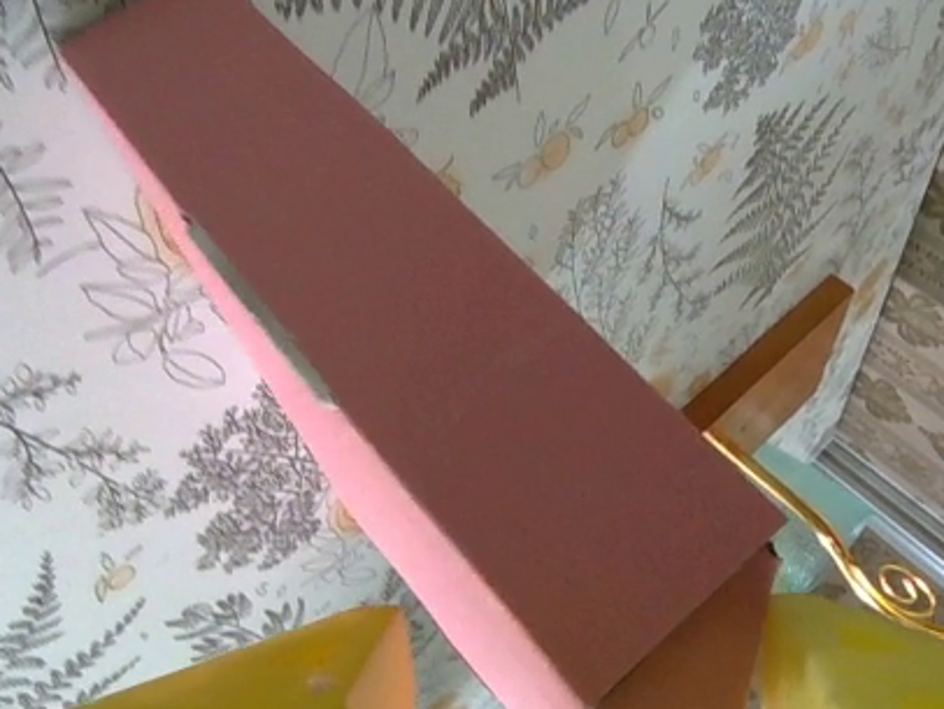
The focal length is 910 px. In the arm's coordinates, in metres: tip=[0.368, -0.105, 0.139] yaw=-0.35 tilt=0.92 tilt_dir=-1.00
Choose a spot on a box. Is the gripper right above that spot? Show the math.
Box: pixel (426, 361)
Spot straight below the gripper: (28, 107)
Offset right in the image ≈ 0.009 m
Offset up in the image ≈ 0.011 m (measured in the arm's xy plane; from this camera angle, the point appears below the landing spot)
Image right, in the arm's axes = (cos(yaw), sin(yaw)) = (cos(-0.35), sin(-0.35)) = (0.939, -0.343)
Image up, in the arm's axes = (-sin(yaw), cos(yaw)) = (0.343, 0.939)
Move = offset right * image right + offset up * image up = 0.009 * (0.939, -0.343) + 0.011 * (0.343, 0.939) = (0.012, 0.007) m
Goal = tip + move = (0.368, -0.105) + (0.012, 0.007) = (0.380, -0.098) m
Length of the move = sqrt(0.012^2 + 0.007^2) = 0.014 m
Lined up (within 0.02 m)? 0.014 < 0.02, so yes
